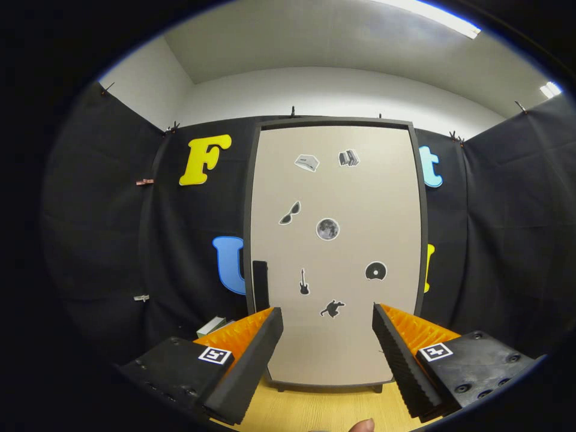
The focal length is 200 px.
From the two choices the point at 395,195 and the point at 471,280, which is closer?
the point at 395,195

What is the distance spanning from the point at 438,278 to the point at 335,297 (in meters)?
1.078

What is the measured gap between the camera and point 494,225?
1.868 feet

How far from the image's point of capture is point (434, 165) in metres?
0.934

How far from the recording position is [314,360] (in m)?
0.339

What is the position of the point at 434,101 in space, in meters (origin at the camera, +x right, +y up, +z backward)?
(1.108, 1.128, -1.000)

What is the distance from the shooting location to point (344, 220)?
0.367 metres

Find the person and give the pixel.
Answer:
(362, 425)

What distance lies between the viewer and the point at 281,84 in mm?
1134

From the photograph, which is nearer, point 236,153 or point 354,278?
point 354,278

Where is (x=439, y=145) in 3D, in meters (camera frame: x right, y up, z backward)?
(0.925, 0.542, -0.898)

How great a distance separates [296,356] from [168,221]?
3.098ft

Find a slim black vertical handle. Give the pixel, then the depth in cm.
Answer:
[261,284], 37.6 cm

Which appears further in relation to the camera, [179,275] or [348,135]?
[179,275]

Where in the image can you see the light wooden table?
(323, 410)

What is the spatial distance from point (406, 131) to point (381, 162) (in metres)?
0.126

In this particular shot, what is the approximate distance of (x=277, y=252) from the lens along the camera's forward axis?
1.271 ft

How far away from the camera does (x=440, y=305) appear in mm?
879

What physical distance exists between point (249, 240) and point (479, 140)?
1221mm

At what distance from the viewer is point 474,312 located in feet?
1.934
